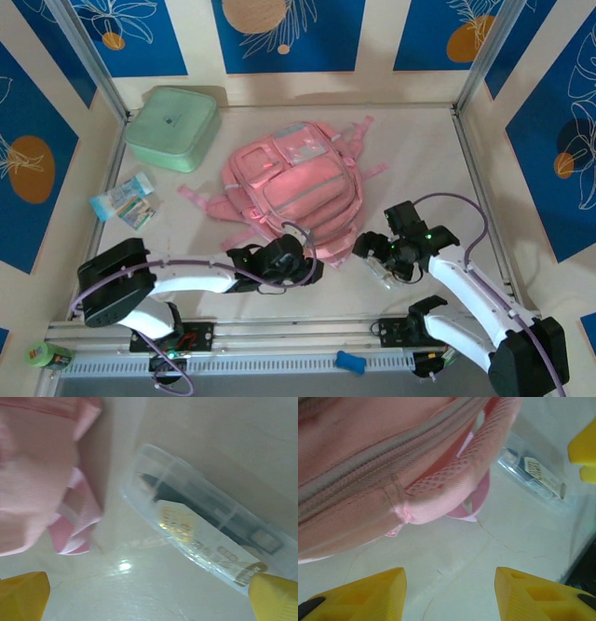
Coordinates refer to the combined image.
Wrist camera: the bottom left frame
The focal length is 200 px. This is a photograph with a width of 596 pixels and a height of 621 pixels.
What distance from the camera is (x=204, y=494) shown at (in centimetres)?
12.7

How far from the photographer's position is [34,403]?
3.88 inches

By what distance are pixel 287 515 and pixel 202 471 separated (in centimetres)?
5.4

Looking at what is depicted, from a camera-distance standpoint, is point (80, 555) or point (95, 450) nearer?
point (95, 450)

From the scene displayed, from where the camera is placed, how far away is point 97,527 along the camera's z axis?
0.173 metres

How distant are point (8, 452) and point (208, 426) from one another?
0.104 metres

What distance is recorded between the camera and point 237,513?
0.407 ft

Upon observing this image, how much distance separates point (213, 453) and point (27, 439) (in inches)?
3.90

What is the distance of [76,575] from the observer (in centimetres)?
20.7

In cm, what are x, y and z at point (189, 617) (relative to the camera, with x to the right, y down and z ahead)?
(3.4, 9.2, 16.8)

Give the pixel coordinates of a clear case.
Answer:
[214,536]

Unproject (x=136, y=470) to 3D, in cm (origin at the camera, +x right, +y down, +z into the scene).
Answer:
(-0.9, -2.6, 13.7)

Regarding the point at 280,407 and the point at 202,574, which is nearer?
the point at 280,407

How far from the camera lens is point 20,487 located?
0.101 m

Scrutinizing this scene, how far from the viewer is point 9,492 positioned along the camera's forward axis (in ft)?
0.328

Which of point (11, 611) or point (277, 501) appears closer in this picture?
point (11, 611)

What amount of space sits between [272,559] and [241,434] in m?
0.077

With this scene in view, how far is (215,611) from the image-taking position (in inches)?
6.13
